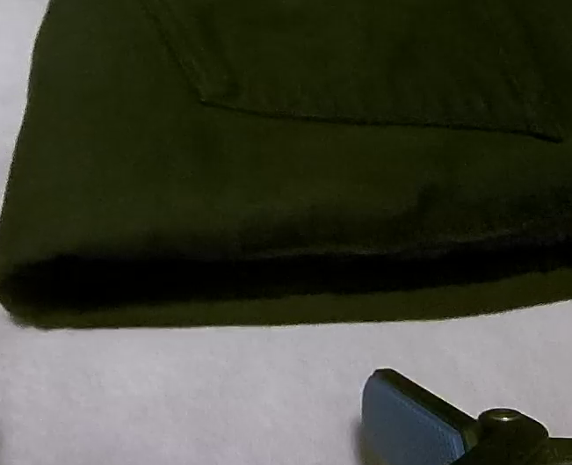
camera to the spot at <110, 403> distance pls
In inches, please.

Depth: 6.3in.

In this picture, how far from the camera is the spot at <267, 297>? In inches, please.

Estimated at 7.4in.

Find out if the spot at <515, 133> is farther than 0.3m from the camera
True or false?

False

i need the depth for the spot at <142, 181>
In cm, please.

I'd estimate 16.8cm.

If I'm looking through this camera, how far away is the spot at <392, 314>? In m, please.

Roughly 0.193m.

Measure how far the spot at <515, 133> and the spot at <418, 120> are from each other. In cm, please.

The distance is about 3.7cm.

